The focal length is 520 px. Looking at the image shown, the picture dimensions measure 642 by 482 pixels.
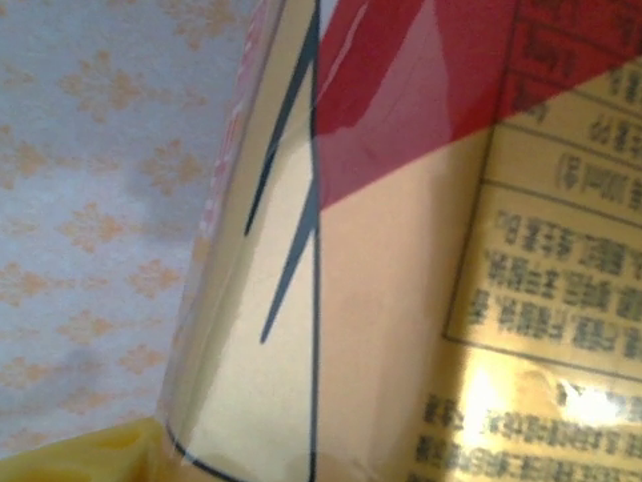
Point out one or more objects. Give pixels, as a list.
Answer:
- red-and-gold-labelled bottle [533,261]

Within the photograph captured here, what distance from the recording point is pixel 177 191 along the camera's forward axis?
0.496 metres

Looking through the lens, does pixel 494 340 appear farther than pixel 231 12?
No

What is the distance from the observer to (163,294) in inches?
23.01

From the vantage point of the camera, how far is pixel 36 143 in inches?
16.53

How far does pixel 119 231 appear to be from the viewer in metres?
0.506

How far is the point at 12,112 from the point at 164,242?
18.0cm

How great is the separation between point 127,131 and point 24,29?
99 mm

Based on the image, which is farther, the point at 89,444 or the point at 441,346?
the point at 89,444

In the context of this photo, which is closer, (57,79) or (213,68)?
(57,79)

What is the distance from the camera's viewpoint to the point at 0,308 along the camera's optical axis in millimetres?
522

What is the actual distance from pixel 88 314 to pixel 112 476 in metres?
0.546

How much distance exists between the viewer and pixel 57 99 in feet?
1.319

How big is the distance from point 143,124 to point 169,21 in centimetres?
8.9

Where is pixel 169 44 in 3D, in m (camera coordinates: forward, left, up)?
(0.400, 0.113, 0.147)

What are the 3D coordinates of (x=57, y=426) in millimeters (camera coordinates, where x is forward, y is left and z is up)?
(687, 334, -237)

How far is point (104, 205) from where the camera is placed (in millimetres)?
480

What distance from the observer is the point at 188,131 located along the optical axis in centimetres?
45.6
